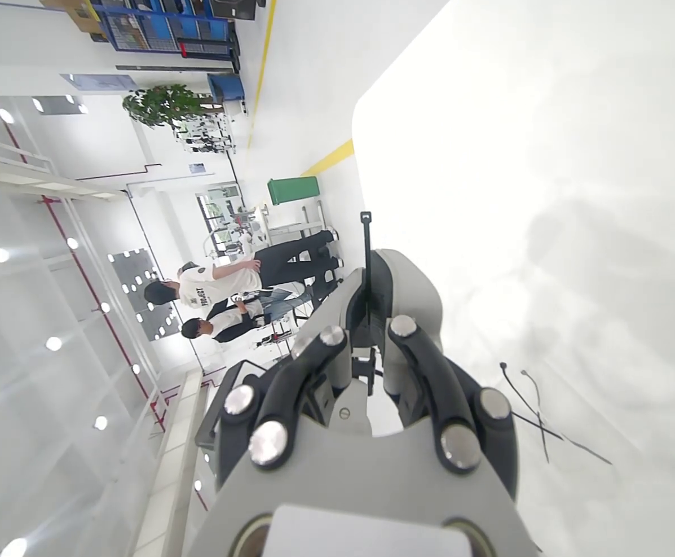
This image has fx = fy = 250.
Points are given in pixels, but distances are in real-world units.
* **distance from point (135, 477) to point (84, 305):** 3.0 m
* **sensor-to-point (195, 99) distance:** 4.4 m
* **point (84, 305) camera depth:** 5.1 m
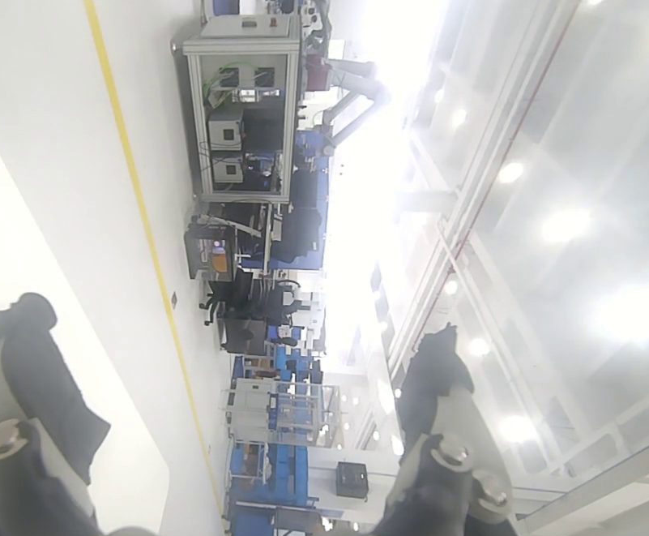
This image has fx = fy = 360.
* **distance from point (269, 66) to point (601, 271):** 3.8 m
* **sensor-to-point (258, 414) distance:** 5.2 m
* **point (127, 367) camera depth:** 1.9 m
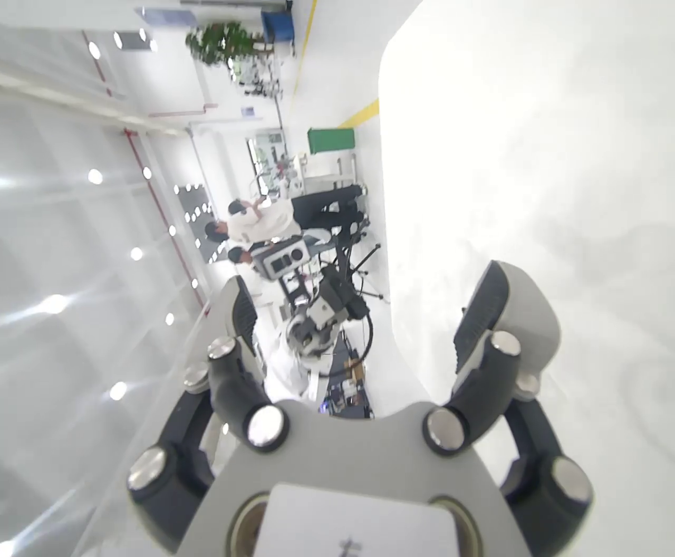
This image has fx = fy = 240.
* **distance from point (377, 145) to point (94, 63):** 6.2 m
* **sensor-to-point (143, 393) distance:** 3.7 m
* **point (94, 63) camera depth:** 4.3 m
